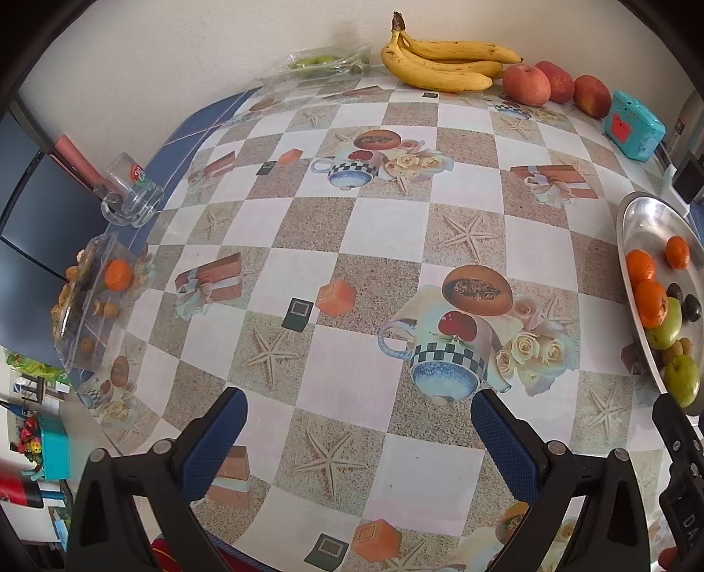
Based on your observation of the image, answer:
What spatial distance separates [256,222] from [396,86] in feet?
0.995

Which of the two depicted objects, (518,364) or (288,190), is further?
(288,190)

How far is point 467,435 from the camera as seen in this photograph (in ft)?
0.487

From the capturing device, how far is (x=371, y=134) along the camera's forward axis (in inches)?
10.32

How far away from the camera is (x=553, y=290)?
16.6cm

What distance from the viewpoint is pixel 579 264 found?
6.53 inches

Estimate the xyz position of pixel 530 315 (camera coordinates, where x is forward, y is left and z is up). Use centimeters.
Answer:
(16.4, -12.4, -0.4)

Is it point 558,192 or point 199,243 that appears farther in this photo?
point 199,243

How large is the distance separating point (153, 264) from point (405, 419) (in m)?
0.342

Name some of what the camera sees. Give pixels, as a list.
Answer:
- clear tray (84, 335)

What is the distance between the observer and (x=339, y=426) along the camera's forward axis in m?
0.168

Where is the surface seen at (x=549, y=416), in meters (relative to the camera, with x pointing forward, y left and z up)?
(0.138, -0.130, -0.072)

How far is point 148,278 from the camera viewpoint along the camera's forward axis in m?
0.268

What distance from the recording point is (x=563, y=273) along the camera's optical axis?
167 mm

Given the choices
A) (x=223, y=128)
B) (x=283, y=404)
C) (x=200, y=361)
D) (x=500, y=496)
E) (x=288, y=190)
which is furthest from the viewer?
(x=223, y=128)

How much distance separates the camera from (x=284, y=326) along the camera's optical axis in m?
0.201

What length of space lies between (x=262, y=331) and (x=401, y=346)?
10.8cm

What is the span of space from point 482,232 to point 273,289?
0.582ft
